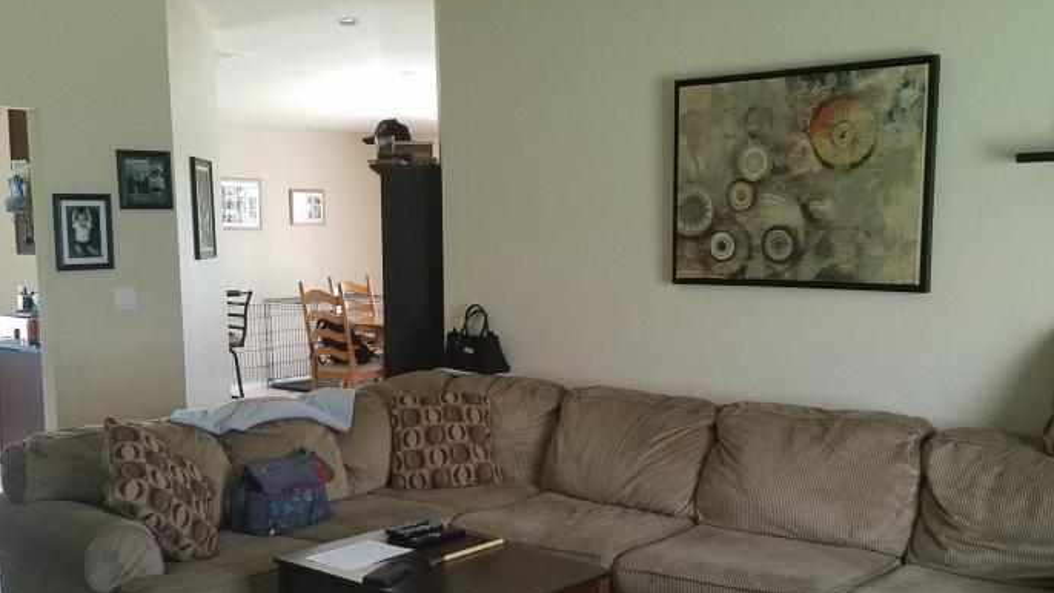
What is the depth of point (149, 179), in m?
6.269
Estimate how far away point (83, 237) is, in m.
6.029
